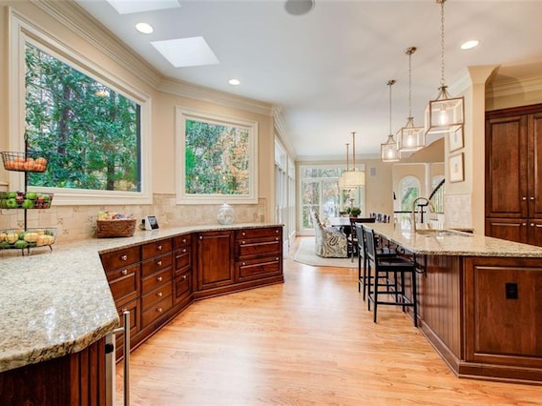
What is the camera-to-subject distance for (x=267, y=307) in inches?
133

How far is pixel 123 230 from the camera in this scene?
276cm

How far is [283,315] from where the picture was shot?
313cm

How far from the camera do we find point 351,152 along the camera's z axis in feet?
31.7

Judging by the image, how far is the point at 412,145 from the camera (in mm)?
3612

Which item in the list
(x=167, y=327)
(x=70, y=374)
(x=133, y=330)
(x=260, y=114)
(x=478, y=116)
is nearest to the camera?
(x=70, y=374)

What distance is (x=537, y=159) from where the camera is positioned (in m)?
3.65

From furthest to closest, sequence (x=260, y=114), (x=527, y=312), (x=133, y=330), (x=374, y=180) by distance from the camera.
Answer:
(x=374, y=180), (x=260, y=114), (x=133, y=330), (x=527, y=312)

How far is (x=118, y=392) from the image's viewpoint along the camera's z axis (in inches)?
72.6

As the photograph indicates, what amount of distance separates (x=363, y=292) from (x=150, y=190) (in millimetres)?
3118

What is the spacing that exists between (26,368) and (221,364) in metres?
1.72

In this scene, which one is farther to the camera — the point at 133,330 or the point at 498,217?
the point at 498,217

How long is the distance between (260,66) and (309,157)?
23.1 ft

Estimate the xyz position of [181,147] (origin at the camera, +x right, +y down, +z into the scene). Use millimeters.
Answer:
(-1290, -807, 4129)

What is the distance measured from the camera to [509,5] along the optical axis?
8.06 feet

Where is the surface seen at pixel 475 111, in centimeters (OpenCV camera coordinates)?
(261, -116, 365)

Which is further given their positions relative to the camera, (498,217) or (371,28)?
(498,217)

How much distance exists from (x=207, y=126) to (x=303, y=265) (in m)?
3.13

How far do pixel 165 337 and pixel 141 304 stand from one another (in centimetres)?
40

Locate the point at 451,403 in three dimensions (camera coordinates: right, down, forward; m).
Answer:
(1.12, 1.24, 1.77)

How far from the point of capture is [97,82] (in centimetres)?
297

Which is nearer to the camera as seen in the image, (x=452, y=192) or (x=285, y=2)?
(x=285, y=2)

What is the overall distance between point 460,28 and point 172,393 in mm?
3952
